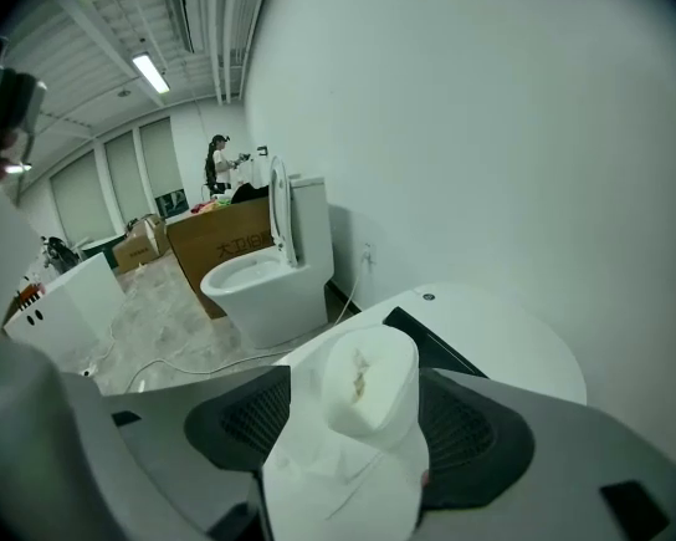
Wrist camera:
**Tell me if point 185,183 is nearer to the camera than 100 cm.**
No.

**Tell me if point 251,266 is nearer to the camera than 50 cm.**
No.

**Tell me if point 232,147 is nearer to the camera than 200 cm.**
No.

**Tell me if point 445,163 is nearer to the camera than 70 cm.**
Yes.

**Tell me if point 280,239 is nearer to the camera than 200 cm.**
Yes.

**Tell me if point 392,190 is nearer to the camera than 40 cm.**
No.

